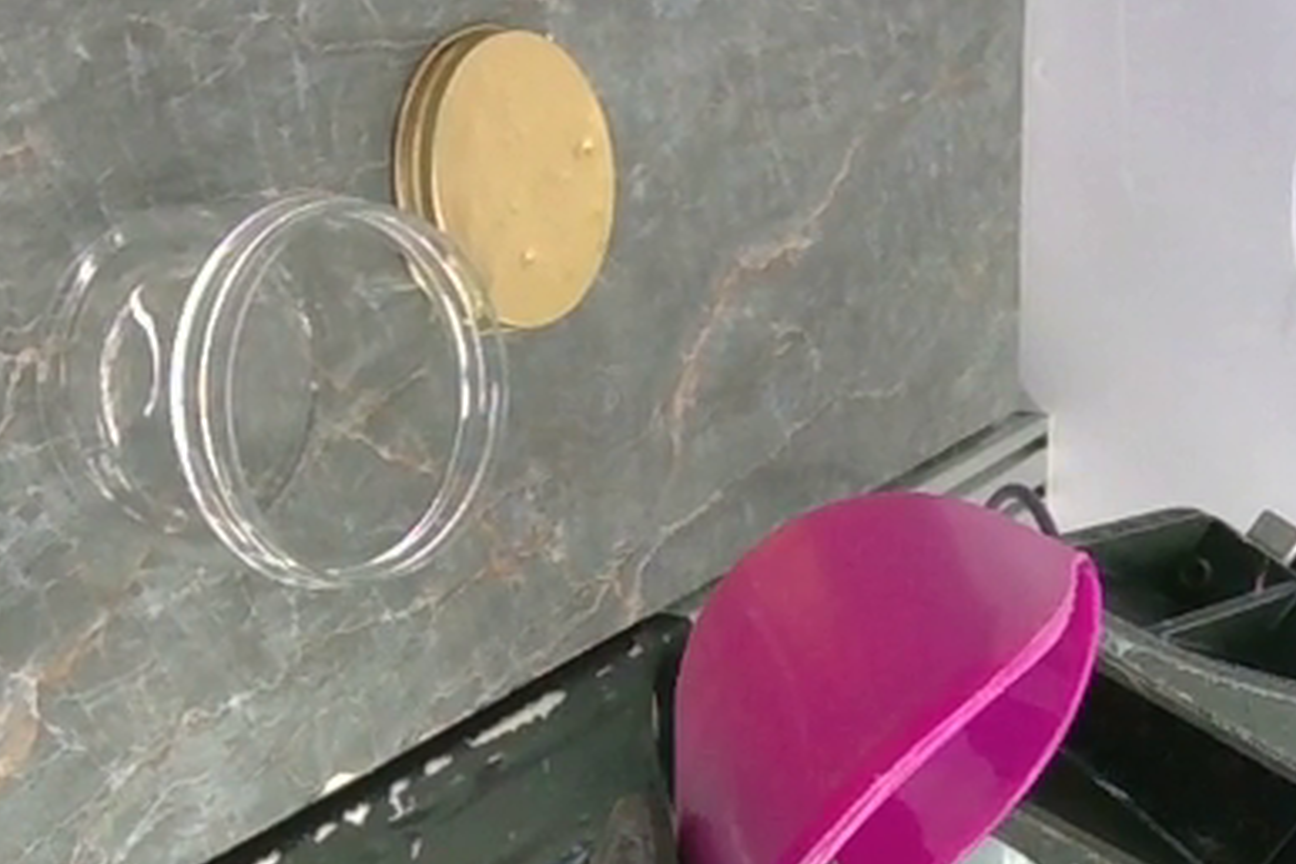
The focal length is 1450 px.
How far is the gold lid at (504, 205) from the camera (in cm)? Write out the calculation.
Physical size ≈ 8.0 cm
Edges: (504, 28), (504, 323)
Apparent size = 323 − 28 = 295 px
Depth = focal length × physical size ÷ apparent size = 1450 × 8.0 ÷ 295 = 39.3 cm
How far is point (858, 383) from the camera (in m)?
0.63
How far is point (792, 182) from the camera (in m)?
0.56
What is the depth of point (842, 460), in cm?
63.2
